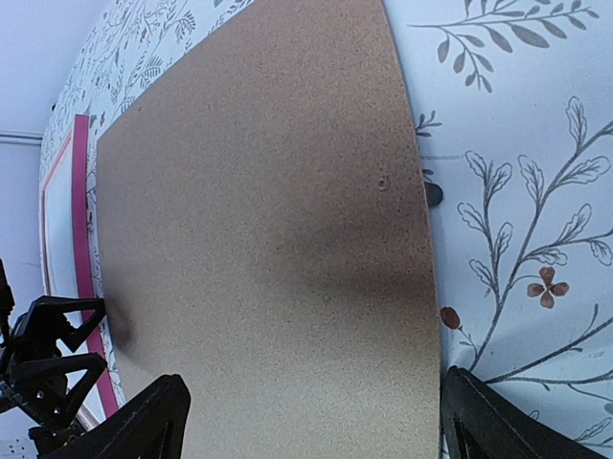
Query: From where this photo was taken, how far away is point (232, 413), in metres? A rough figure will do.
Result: Roughly 0.16 m.
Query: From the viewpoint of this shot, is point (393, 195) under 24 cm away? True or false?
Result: true
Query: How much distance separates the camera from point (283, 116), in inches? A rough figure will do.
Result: It's roughly 5 in from the lens.
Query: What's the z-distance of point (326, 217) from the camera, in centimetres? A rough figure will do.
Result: Around 12 cm.
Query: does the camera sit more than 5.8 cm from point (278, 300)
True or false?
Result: true
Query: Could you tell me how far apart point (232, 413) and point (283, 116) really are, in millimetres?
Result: Straight line: 157 mm.
